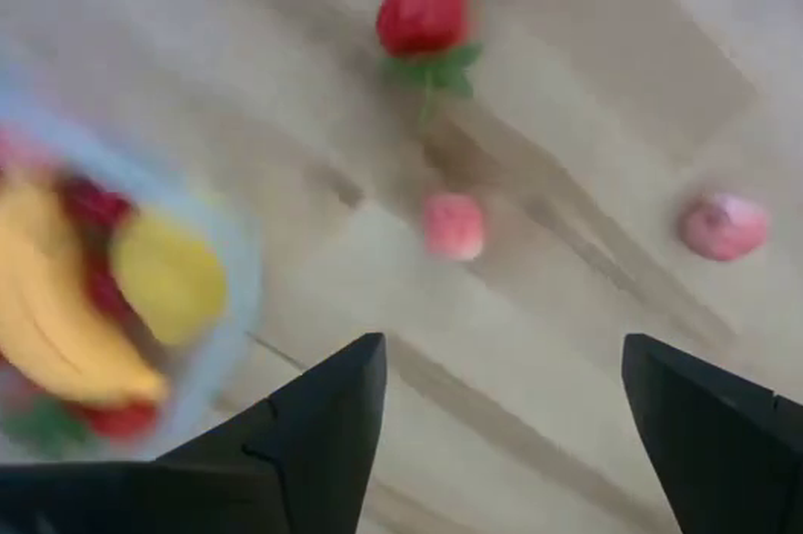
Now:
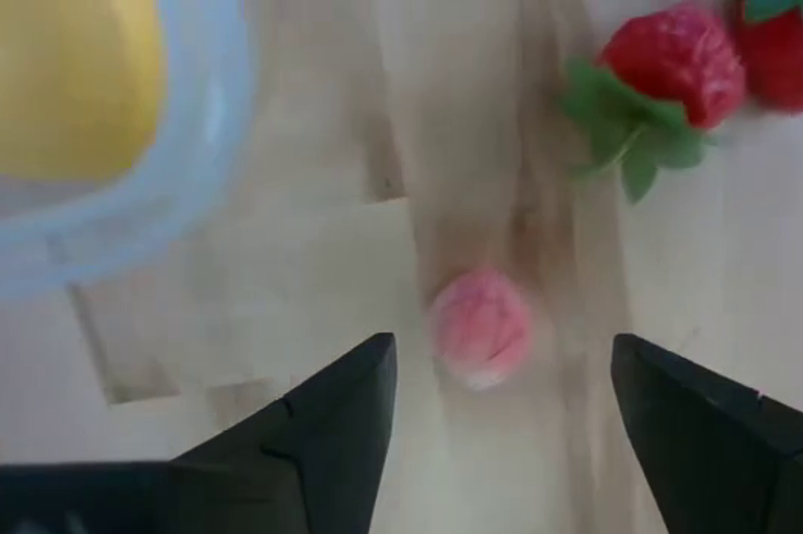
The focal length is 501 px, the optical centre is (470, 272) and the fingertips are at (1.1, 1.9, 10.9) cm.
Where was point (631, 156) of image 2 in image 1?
[437, 80]
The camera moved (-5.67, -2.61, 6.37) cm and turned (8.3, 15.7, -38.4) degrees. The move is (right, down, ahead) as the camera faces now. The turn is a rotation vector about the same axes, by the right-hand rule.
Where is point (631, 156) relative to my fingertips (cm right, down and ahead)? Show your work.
Same point in image 1: (437, 80)
Lens distortion: small
Without the rotation = (437, 80) rotated by (-8.3, -15.7, 38.4) degrees = (412, 128)
Disparity in x = 412 − 631 = -219 px
Pixels from centre = 412 − 470 = -58 px
Depth = (focal length × move right − pixels from centre × move ahead) / disparity = (501 × (-5.67) − (-58) × 6.37) / (-219) = (-2840.67 − (-369.46)) / (-219) = -2471.21 / (-219) = 11.3 cm
Right of the camera = (x − centre x) × depth / focal length = (631 − 470) × 11.3 / 501 = 3.6 cm
Down from the camera = (y − centre y) × depth / focal length = (156 − 272) × 11.3 / 501 = -2.6 cm
From the fingertips = (right, down, depth) − fingertips = (3.6, -2.6, 11.3) − (1.1, 1.9, 10.9) = (2.5, -4.5, 0.4) cm
Would the fingertips close on that exact spot? no
